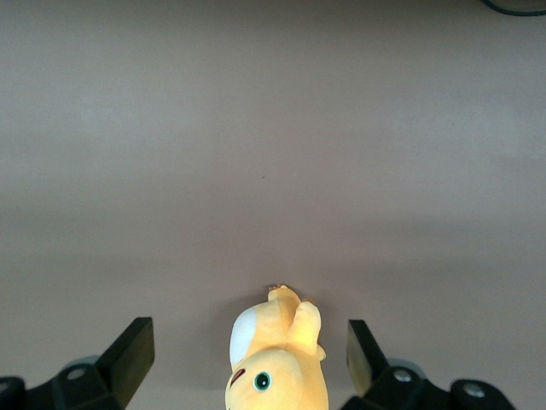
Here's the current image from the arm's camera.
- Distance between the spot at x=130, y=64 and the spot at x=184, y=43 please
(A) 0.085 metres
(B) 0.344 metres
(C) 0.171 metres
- A
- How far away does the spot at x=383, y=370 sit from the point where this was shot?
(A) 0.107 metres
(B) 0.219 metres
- A
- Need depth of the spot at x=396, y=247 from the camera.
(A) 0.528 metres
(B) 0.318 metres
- A
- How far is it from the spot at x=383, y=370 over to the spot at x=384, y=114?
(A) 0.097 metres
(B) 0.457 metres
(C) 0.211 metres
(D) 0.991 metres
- B
